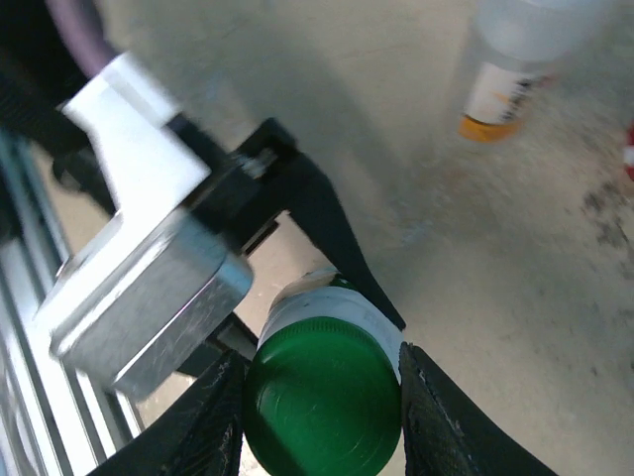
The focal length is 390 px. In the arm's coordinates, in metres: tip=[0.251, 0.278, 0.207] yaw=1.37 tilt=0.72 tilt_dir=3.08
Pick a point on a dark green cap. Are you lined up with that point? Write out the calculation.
Dark green cap: pixel (322, 402)
Spot straight below the gripper: (323, 368)
Gap right in the image ≈ 0.000 m
Gap up in the image ≈ -0.007 m
Image right, in the arm's axes = (cos(yaw), sin(yaw)) = (cos(1.37), sin(1.37)) = (0.199, 0.980)
Image up, in the arm's axes = (-sin(yaw), cos(yaw)) = (-0.980, 0.199)
Move = gap right · image right + gap up · image up = 0.000 · (0.199, 0.980) + (-0.007) · (-0.980, 0.199) = (0.007, -0.001) m
Target = tip + move = (0.251, 0.278) + (0.007, -0.001) = (0.258, 0.277) m
Length of the move = √(0.007² + (-0.001)²) = 0.007 m
Lined up (within 0.02 m)? 0.007 < 0.02, so yes
